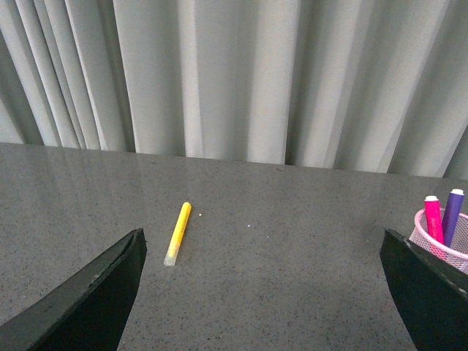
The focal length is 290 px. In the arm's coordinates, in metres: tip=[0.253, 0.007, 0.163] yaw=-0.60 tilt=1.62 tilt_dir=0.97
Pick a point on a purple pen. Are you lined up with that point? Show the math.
Purple pen: at (455, 197)
Going straight down, the gripper lands: below the picture
Offset right in the picture: about 0.278 m
Offset up in the picture: about 0.236 m
Picture right, in the arm's axes = (cos(yaw), sin(yaw)) = (cos(-0.60), sin(-0.60)) = (0.825, -0.565)
Picture up, in the arm's axes = (-sin(yaw), cos(yaw)) = (0.565, 0.825)
Move = offset right * picture right + offset up * picture up = 0.278 * (0.825, -0.565) + 0.236 * (0.565, 0.825) = (0.363, 0.038) m
Target = tip + move = (0.253, 0.007) + (0.363, 0.038) = (0.616, 0.045) m
Distance to move = sqrt(0.363^2 + 0.038^2) = 0.365 m
Lined up (within 0.02 m)? 0.365 >= 0.02, so no
